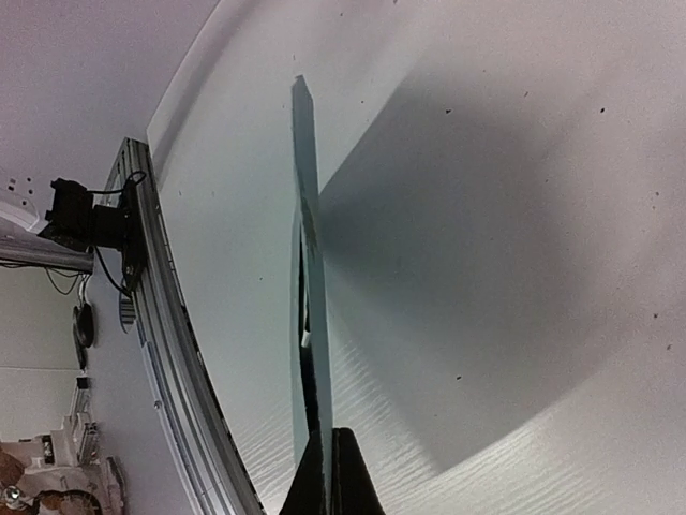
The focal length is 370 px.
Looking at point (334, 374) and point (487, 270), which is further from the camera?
point (334, 374)

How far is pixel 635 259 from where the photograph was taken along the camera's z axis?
127 mm

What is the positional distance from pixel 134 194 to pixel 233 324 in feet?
1.108

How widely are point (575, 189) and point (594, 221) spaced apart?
0.018 metres

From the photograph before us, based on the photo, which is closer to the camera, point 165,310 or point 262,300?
point 262,300

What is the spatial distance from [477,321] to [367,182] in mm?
112

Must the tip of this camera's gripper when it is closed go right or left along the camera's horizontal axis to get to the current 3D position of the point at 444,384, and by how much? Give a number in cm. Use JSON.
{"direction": "right", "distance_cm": 5.8}

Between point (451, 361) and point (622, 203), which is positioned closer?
point (622, 203)

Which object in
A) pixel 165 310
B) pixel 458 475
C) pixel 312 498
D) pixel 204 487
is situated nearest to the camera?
pixel 312 498

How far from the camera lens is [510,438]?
6.06 inches

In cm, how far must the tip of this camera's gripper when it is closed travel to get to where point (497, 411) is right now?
10.9

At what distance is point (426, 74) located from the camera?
213mm

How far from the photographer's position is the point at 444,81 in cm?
20.4

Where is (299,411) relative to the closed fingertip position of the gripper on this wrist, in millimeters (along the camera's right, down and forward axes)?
(-25, 59, 157)

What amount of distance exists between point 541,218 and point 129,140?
2.222ft

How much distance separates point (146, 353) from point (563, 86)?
1.635 feet

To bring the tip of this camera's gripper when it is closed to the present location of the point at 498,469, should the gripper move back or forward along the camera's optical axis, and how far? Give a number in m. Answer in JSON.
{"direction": "forward", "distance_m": 0.061}

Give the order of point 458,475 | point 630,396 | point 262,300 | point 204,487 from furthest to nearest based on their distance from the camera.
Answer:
point 204,487
point 262,300
point 458,475
point 630,396

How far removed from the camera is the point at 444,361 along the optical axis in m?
0.185

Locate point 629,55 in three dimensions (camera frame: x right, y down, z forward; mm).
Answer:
(152, -105, 128)

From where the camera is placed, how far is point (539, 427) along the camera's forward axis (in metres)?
0.146

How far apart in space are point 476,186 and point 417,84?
0.274ft

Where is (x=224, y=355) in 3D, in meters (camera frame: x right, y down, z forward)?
(-0.102, 0.090, 0.322)

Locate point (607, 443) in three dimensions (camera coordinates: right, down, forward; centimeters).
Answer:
(12.4, 8.5, 12.2)

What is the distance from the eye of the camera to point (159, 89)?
21.61 inches

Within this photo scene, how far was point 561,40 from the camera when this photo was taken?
15.4 cm

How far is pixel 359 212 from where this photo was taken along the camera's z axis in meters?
0.236
